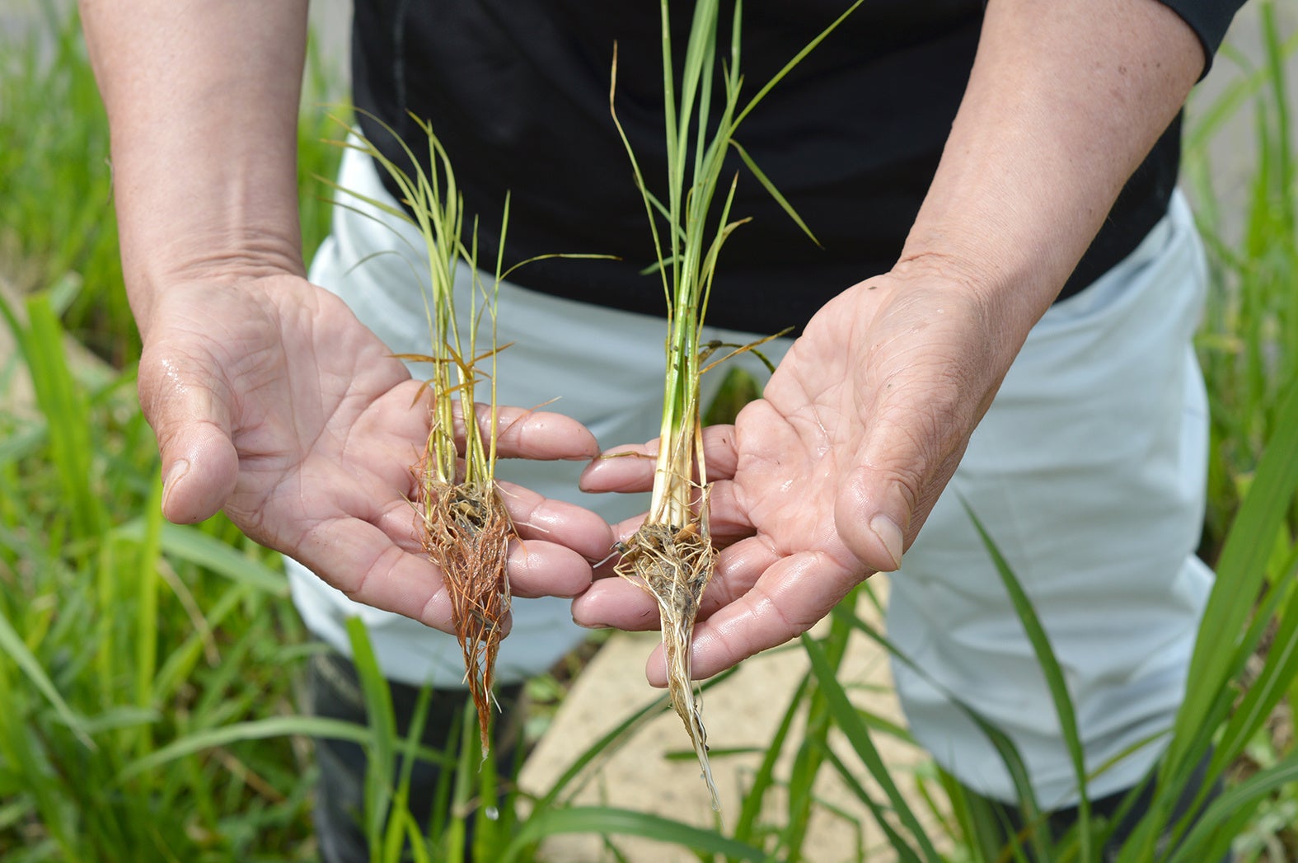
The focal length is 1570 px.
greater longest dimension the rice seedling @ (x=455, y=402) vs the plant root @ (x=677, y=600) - The rice seedling
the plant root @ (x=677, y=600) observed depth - 49 cm
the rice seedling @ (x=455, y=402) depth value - 57 cm
